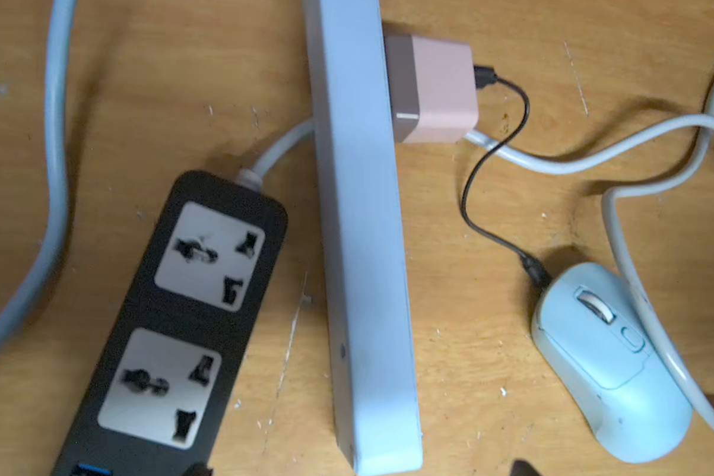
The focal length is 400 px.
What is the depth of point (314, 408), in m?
0.189
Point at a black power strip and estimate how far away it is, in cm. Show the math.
Pixel: (152, 409)
Opposite edges: (90, 382), (216, 434)
Size in pixels = sqrt((216 - 90)^2 + (434 - 382)^2) = 136 px
Real size: about 4.8 cm
Distance = focal length * real size / size in pixels = 400 * 4.8 / 136 = 14.1 cm
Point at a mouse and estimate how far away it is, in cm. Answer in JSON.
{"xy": [587, 330], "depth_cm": 20.2}
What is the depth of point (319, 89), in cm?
18.0
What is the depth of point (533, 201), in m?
0.239
